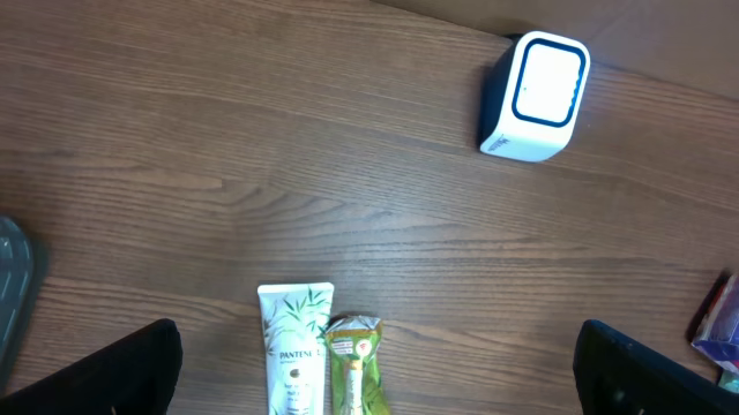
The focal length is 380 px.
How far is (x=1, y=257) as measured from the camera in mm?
300

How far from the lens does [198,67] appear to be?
0.411 m

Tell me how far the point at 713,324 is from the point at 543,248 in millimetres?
234

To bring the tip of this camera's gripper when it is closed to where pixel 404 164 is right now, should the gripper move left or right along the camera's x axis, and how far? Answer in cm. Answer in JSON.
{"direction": "right", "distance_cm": 4.0}

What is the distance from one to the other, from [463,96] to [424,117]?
0.061m

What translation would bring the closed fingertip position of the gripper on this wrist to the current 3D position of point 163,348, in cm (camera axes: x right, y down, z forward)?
(-4.9, 0.0, -0.7)

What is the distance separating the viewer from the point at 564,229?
46.8 centimetres

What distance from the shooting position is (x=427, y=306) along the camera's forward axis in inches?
16.60

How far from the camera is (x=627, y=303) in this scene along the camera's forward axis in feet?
1.542

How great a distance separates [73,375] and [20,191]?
0.414 metres

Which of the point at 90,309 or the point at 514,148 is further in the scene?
the point at 514,148

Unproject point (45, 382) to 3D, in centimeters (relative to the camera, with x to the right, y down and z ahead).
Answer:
(-5.6, 3.0, 6.4)

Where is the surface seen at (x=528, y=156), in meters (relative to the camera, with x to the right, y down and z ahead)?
(0.189, -0.064, 0.451)

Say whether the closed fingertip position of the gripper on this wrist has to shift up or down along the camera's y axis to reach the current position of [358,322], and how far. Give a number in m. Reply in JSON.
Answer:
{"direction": "down", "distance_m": 0.076}

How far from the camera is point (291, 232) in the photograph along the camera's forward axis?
40.5cm

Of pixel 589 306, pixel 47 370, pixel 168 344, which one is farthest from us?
pixel 589 306

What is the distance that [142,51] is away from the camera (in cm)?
40.2

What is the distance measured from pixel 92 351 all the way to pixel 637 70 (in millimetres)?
736

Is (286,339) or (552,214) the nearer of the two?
(286,339)

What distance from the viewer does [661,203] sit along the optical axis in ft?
1.646

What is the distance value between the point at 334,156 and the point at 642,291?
1.400 ft

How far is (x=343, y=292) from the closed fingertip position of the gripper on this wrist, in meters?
0.317

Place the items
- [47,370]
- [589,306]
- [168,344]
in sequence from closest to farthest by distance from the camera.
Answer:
[168,344], [47,370], [589,306]

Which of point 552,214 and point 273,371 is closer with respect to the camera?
point 273,371

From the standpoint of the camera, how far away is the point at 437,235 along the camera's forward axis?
43.5cm

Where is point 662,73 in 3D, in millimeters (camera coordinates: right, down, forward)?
(405, -189, 516)

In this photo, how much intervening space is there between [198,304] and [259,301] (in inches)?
2.36
